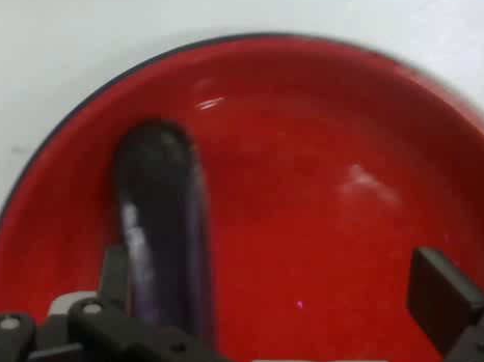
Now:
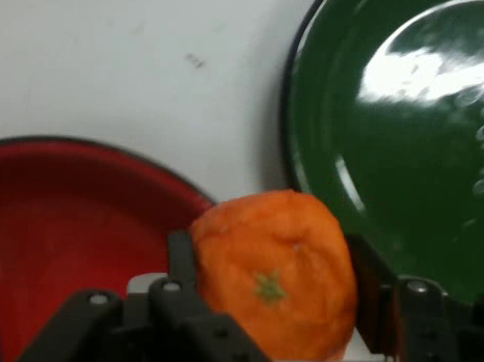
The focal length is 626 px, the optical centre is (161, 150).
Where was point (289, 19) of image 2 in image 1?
out of view
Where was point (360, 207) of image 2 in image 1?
out of view
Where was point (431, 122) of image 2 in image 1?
out of view
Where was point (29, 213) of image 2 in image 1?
[248, 121]
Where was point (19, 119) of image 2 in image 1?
[238, 25]
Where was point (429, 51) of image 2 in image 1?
out of view
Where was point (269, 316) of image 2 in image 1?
out of view
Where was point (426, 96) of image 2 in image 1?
out of view
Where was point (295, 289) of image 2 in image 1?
out of view
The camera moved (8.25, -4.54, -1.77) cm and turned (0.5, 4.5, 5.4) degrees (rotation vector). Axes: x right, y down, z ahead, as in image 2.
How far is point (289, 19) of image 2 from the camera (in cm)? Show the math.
Same point in image 1: out of view, so can't triangulate
Depth by eye ≈ 32.9 cm
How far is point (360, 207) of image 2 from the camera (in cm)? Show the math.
Same point in image 1: out of view, so can't triangulate
Depth by eye ≈ 29.8 cm
